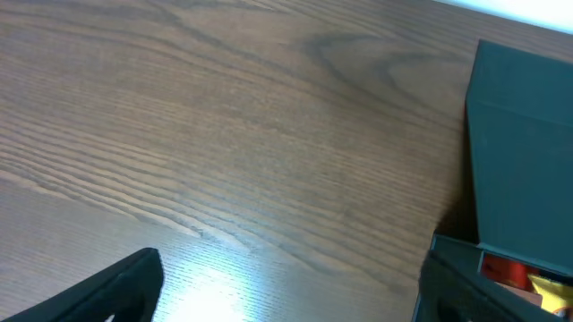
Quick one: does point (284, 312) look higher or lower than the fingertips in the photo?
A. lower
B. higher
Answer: A.
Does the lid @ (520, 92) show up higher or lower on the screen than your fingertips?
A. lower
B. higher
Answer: B.
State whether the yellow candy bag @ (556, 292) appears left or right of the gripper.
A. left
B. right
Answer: B.
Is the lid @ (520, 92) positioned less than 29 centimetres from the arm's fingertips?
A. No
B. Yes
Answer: A.
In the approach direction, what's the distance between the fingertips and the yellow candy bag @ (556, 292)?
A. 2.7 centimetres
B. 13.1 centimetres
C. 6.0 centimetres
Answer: B.
